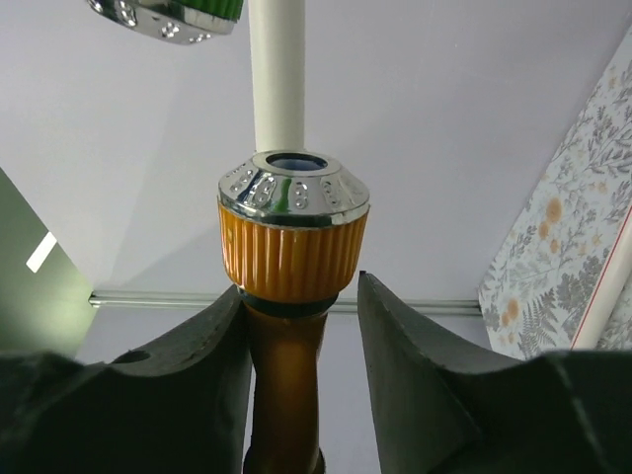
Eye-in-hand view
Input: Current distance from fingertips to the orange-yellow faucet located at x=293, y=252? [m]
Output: About 0.063 meters
